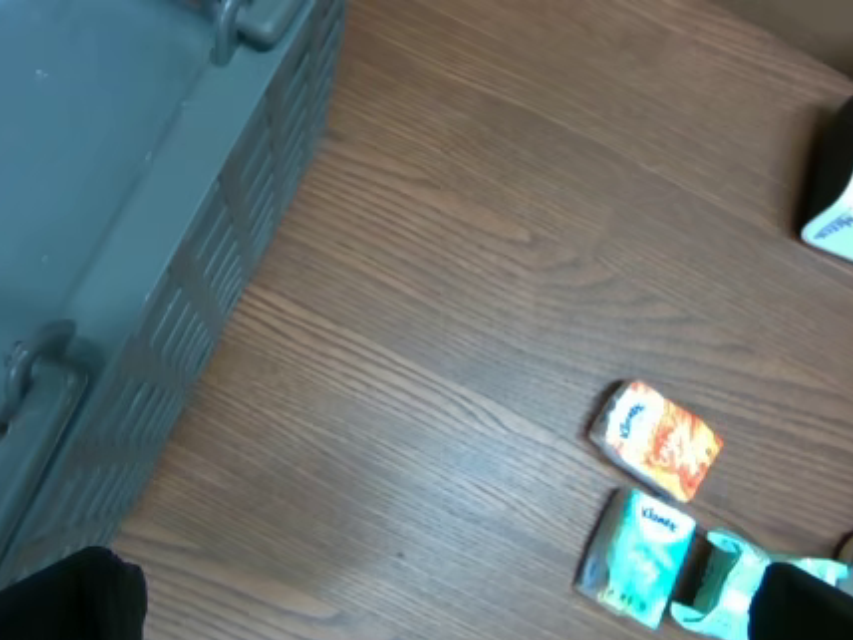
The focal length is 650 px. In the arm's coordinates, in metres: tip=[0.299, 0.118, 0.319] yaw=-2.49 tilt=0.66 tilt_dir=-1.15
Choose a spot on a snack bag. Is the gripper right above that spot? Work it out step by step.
Snack bag: at (660, 441)
Where the gripper would land: (350, 503)
Gap right in the picture ≈ 0.197 m
Gap up in the picture ≈ 0.041 m
Picture right, in the arm's axes = (cos(yaw), sin(yaw)) = (cos(-2.49), sin(-2.49)) = (-0.795, -0.606)
Picture up, in the arm's axes = (-sin(yaw), cos(yaw)) = (0.606, -0.795)
Move = gap right * picture right + gap up * picture up = 0.197 * (-0.795, -0.606) + 0.041 * (0.606, -0.795) = (-0.132, -0.152) m
New position = tip + move = (0.299, 0.118) + (-0.132, -0.152) = (0.167, -0.034) m
Distance to move = sqrt((-0.132)^2 + (-0.152)^2) = 0.201 m
Lined up (within 0.02 m)? 0.201 >= 0.02, so no
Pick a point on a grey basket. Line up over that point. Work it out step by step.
Grey basket: at (56, 146)
Where the gripper would land: (350, 503)
Gap right in the picture ≈ -0.188 m
Gap up in the picture ≈ 0.214 m
Picture right, in the arm's axes = (cos(yaw), sin(yaw)) = (cos(-2.49), sin(-2.49)) = (-0.795, -0.606)
Picture up, in the arm's axes = (-sin(yaw), cos(yaw)) = (0.606, -0.795)
Move = gap right * picture right + gap up * picture up = -0.188 * (-0.795, -0.606) + 0.214 * (0.606, -0.795) = (0.279, -0.056) m
New position = tip + move = (0.299, 0.118) + (0.279, -0.056) = (0.578, 0.062) m
Distance to move = sqrt(0.279^2 + (-0.056)^2) = 0.285 m
Lined up before moving (within 0.02 m)? 0.285 >= 0.02, so no
